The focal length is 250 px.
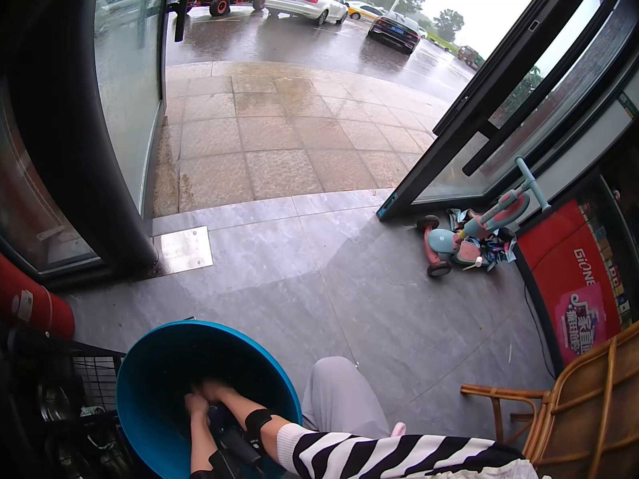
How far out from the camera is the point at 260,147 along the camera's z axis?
107.9 cm

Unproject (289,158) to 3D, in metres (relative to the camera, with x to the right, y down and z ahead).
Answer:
(-0.145, -0.377, 1.098)

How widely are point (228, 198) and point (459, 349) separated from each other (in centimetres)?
113.3

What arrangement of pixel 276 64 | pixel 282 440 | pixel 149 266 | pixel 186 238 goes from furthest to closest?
pixel 276 64, pixel 186 238, pixel 149 266, pixel 282 440

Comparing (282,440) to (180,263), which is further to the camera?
(180,263)

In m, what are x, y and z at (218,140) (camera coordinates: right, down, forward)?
(-0.487, -0.469, 1.032)

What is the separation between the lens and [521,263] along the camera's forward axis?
119.9cm

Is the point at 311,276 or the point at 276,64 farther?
the point at 276,64

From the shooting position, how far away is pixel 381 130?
1.511 metres

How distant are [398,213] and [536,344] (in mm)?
1286

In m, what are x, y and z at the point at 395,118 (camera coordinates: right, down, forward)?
(0.581, -0.960, 1.698)

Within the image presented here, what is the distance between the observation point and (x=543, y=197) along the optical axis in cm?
55.9

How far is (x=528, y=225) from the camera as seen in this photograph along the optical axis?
1.326 meters

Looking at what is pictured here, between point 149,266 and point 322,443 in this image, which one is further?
point 149,266

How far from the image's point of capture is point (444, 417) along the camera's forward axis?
2.165 ft

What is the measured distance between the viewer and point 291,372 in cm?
65.5

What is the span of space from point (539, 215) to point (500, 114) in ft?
4.074

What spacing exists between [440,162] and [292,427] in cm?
85.1

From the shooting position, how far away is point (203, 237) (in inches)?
30.38

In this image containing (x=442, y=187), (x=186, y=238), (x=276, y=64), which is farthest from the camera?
(x=276, y=64)

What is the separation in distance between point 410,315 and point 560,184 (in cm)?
151.5

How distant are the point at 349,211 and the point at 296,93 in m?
1.049

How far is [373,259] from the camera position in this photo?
0.937 m
